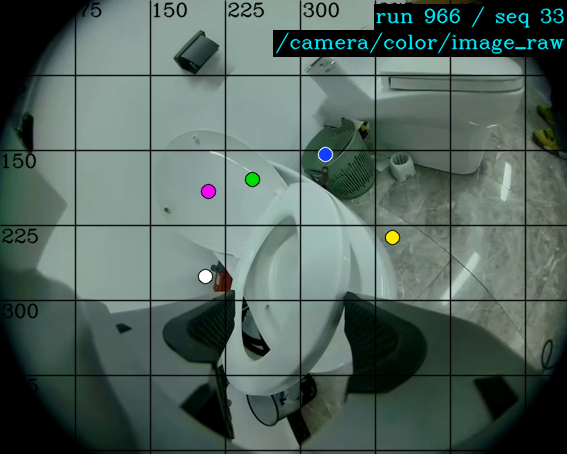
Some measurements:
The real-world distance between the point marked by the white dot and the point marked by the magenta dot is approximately seventy-six centimetres.
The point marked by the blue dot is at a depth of seventy-nine centimetres.
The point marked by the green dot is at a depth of thirty-nine centimetres.
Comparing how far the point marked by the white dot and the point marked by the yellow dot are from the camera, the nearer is the point marked by the yellow dot.
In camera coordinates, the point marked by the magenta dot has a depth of thirty-eight centimetres.
